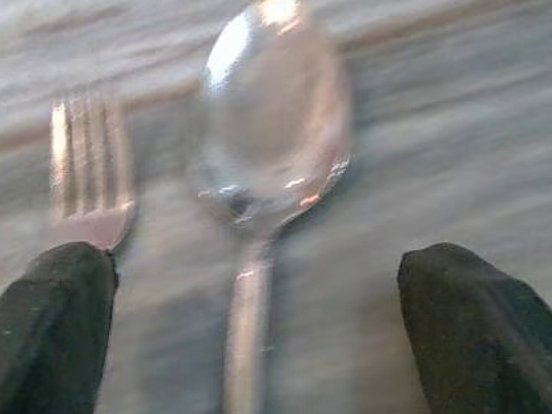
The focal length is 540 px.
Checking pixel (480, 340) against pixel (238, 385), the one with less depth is pixel (480, 340).
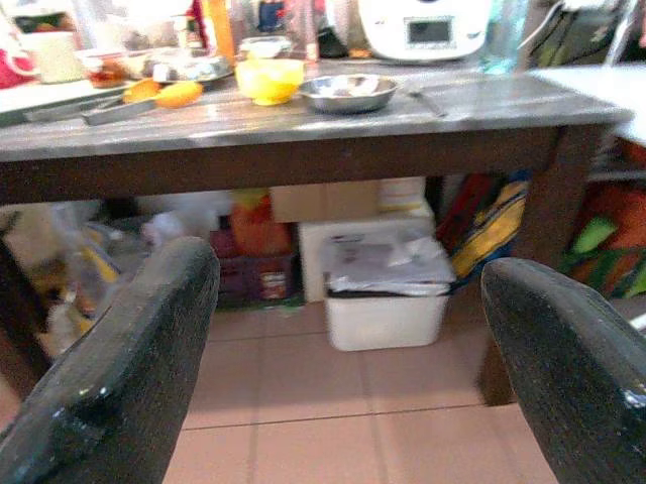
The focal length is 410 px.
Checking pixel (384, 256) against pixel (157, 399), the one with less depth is pixel (157, 399).
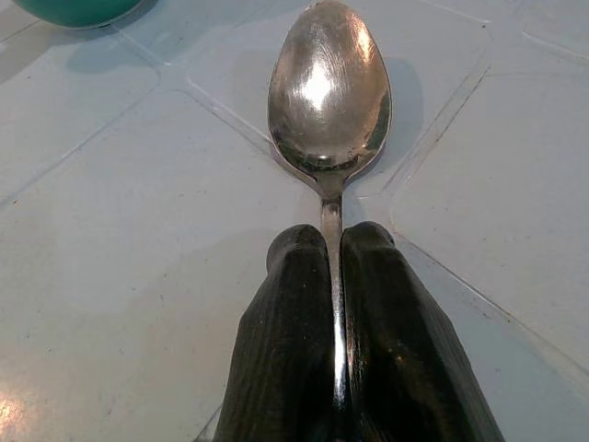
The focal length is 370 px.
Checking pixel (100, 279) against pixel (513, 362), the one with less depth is pixel (513, 362).
